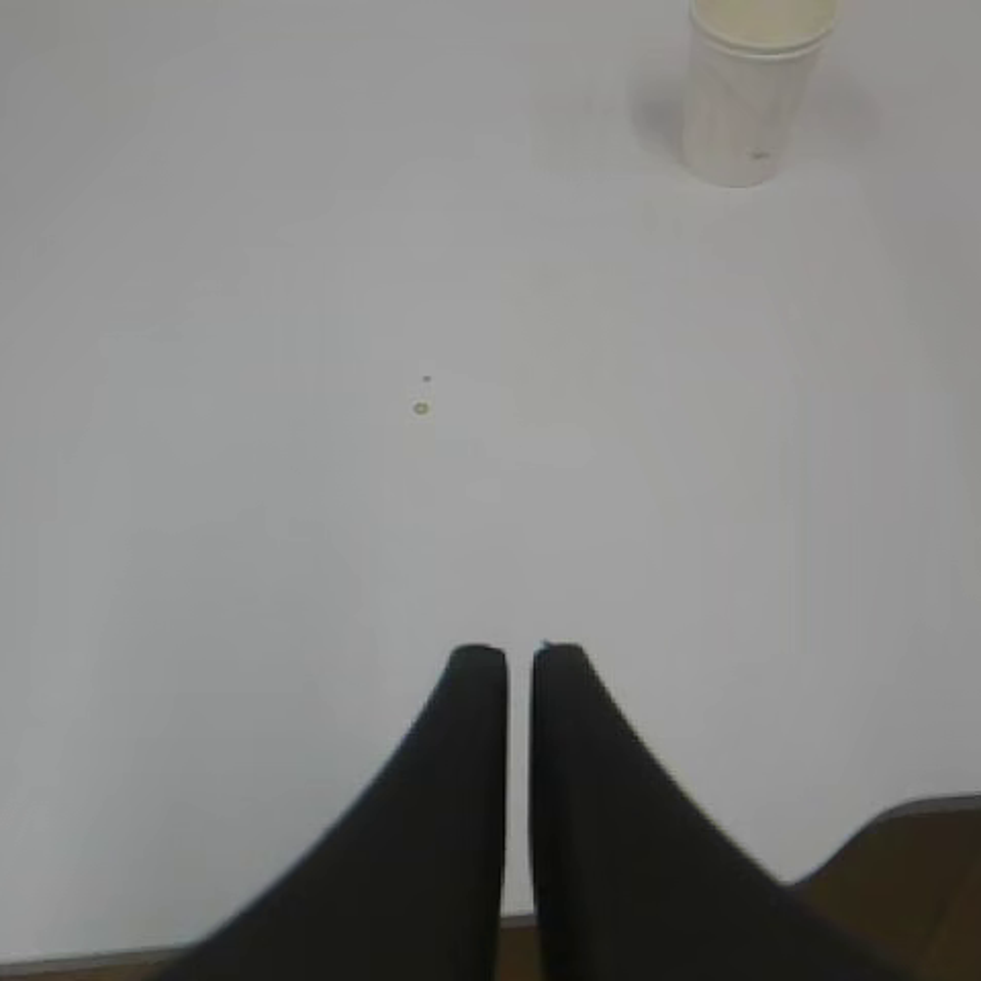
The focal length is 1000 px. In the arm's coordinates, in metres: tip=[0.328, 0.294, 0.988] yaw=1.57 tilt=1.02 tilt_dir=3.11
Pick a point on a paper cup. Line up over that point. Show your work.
Paper cup: at (753, 45)
Spot straight below the gripper: below the image
Gap right in the image ≈ 0.119 m
Gap up in the image ≈ 0.393 m
Image right, in the arm's axes = (cos(yaw), sin(yaw)) = (cos(1.57), sin(1.57)) = (0.001, 1.000)
Image up, in the arm's axes = (-sin(yaw), cos(yaw)) = (-1.000, 0.001)
Move = gap right × image right + gap up × image up = 0.119 × (0.001, 1.000) + 0.393 × (-1.000, 0.001) = (-0.393, 0.119) m
New position = tip + move = (0.328, 0.294) + (-0.393, 0.119) = (-0.065, 0.413) m
Distance to move = √((-0.393)² + 0.119²) = 0.411 m
Lined up to begin with (within 0.02 m)? 0.411 ≥ 0.02, so no
